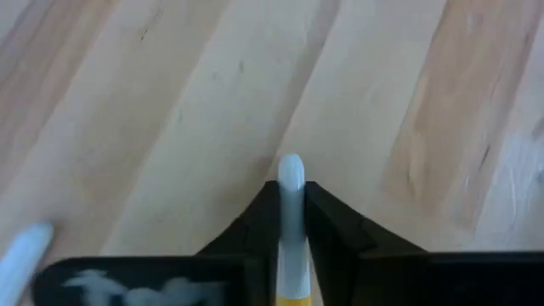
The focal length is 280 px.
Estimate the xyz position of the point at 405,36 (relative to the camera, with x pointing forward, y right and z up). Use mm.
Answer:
(99, 49, 42)

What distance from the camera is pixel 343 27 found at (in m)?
0.099

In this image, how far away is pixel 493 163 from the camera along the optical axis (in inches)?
3.81

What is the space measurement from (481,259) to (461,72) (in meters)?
0.086

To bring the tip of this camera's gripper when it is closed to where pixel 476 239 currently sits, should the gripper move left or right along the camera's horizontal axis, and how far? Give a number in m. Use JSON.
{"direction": "right", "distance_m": 0.061}

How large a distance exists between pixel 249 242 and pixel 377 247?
29 millimetres

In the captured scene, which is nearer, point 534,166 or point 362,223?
point 362,223

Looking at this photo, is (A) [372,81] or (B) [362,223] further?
(A) [372,81]

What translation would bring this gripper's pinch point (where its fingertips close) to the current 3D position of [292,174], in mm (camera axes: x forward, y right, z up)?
(-14, -3, 11)

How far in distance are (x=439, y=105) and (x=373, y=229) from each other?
55mm

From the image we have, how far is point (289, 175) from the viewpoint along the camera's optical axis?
0.312 feet

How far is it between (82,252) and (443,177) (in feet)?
0.420

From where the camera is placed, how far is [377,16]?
0.327 feet

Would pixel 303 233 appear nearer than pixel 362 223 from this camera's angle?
No

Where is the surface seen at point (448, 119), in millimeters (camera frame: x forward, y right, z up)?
(97, 63, 12)

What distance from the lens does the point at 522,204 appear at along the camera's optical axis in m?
0.096

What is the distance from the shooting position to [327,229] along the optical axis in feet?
0.266

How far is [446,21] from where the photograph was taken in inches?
3.95

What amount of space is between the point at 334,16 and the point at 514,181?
87 millimetres

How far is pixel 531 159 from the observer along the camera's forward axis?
0.319 feet

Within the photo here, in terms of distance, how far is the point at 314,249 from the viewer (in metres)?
0.099

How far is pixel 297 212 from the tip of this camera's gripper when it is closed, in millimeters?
14

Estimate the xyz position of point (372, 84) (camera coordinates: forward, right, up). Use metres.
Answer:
(0.098, 0.036, 0.024)
